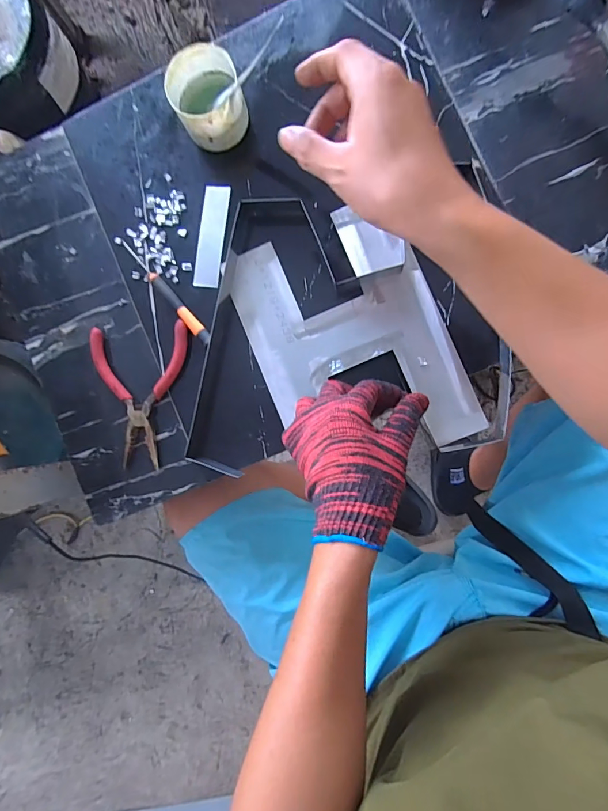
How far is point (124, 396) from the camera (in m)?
0.411
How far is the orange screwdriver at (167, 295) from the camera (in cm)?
41.7
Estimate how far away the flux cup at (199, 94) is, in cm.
39.3
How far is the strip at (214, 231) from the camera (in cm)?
42.0
